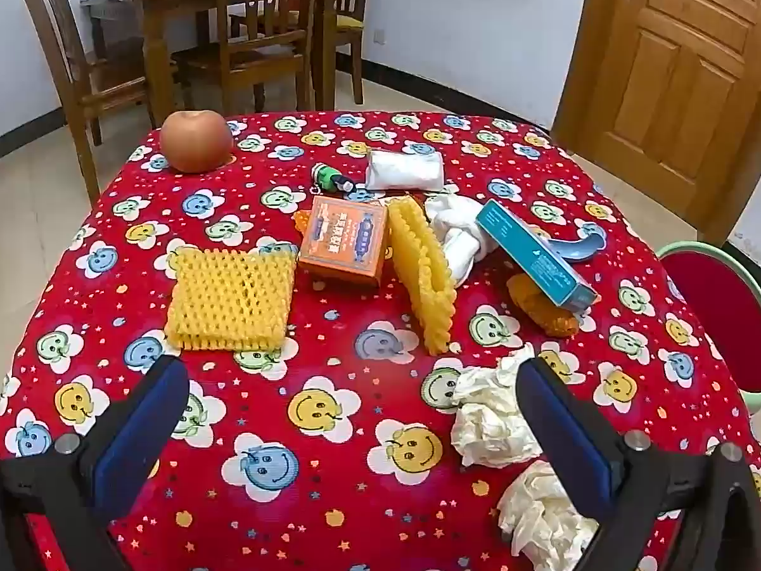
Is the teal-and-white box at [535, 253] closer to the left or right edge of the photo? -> right
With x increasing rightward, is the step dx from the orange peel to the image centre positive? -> no
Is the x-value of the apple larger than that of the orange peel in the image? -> no
